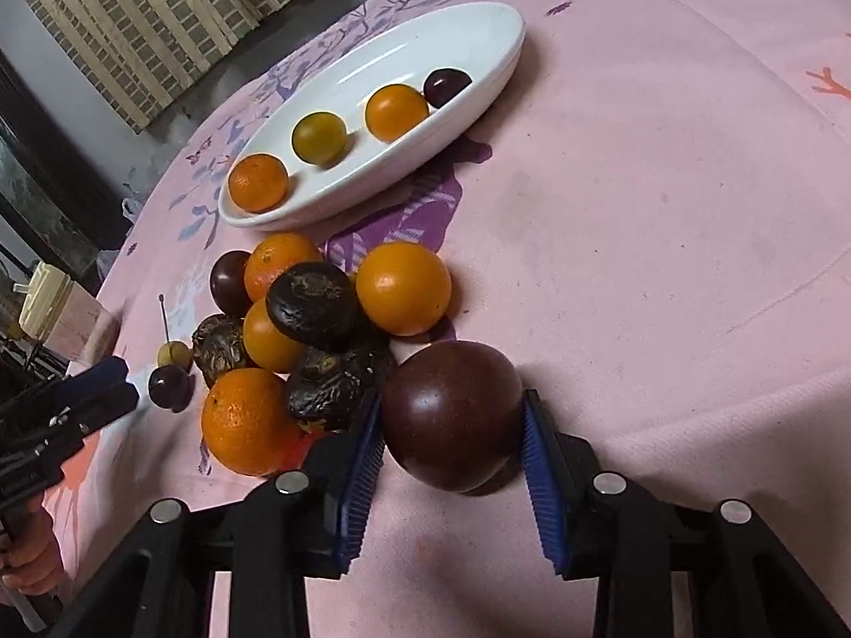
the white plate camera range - 285 millimetres
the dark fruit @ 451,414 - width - 36 millimetres
